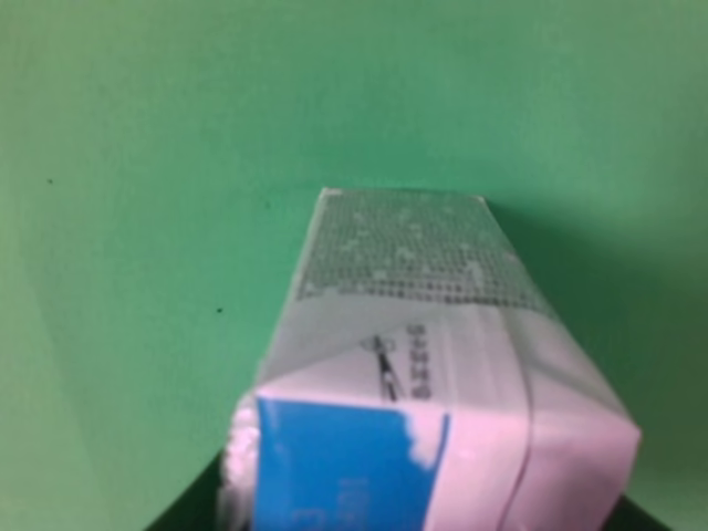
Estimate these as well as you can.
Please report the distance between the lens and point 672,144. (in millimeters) 176 millimeters or so.
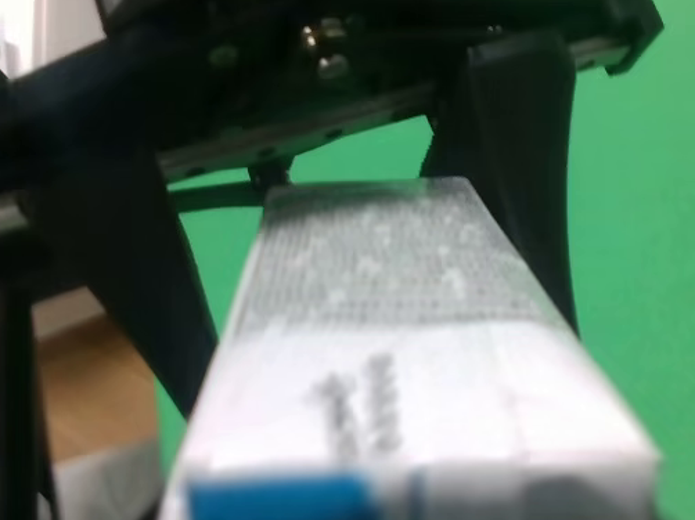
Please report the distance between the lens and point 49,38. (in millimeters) 776 millimeters or so.
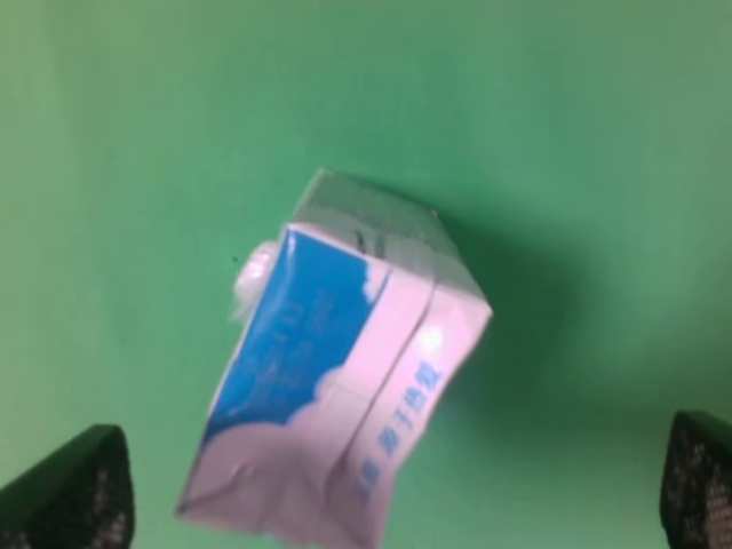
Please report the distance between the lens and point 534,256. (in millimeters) 239 millimeters or so.
